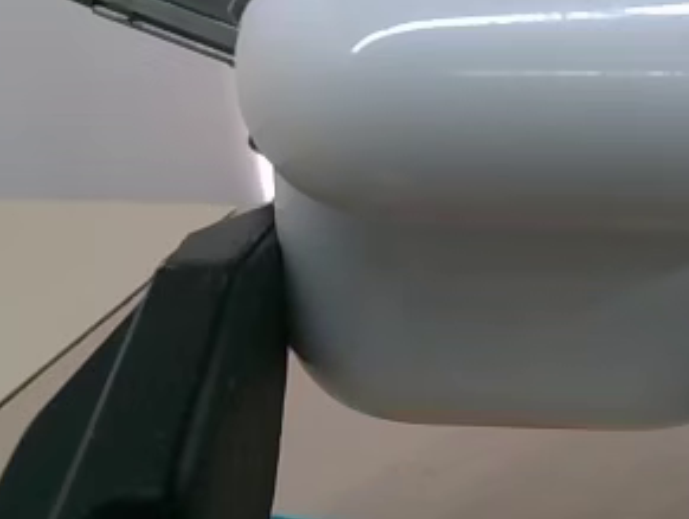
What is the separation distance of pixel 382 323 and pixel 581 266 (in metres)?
0.020

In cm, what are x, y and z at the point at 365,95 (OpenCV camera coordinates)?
(0.2, -1.3, 7.1)

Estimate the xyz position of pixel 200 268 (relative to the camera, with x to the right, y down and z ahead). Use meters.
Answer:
(-0.012, 0.001, 0.083)

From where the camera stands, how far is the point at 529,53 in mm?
70

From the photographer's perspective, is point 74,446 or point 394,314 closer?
point 74,446

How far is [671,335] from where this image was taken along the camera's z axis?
8.7 centimetres

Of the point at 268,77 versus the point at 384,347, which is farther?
the point at 384,347

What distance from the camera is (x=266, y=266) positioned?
91 millimetres

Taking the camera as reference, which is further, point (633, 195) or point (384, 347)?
point (384, 347)

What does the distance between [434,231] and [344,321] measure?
14 millimetres

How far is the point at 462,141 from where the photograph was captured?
7.2 centimetres

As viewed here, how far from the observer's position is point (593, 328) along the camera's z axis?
3.48 inches

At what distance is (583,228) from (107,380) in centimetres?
4.0

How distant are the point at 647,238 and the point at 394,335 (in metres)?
0.026

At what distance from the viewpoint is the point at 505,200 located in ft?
0.245

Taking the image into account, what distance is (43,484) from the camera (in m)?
0.067

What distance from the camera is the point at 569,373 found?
0.092m

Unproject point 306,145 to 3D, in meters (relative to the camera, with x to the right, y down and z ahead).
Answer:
(-0.003, -0.009, 0.073)

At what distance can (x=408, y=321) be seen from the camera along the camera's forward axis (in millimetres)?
91

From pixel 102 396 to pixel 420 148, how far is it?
0.030 meters

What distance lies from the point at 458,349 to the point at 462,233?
13 mm
